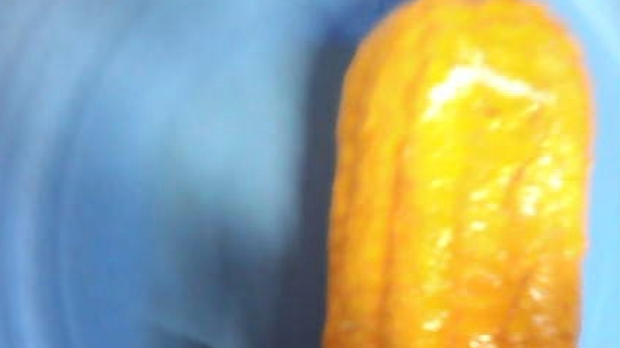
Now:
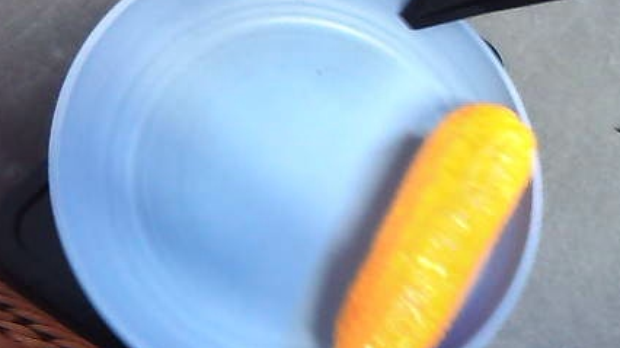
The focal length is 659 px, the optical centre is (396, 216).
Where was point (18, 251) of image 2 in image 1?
out of view
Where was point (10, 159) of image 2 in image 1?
out of view
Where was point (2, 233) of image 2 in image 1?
out of view
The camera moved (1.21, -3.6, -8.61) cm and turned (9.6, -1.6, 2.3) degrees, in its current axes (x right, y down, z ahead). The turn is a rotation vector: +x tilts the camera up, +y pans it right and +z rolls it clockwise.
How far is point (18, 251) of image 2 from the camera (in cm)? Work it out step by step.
Same point in image 1: out of view, so can't triangulate
Estimated depth ~ 32.8 cm
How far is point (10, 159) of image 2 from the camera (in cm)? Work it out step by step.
Same point in image 1: out of view, so can't triangulate
Estimated depth ~ 34.6 cm
